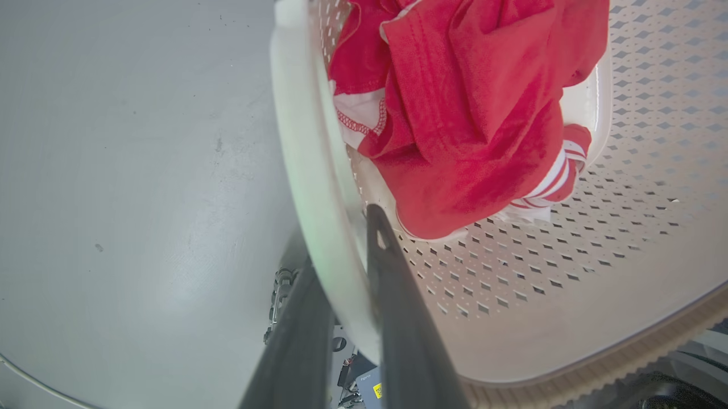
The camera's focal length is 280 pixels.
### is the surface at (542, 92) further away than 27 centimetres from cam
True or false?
false

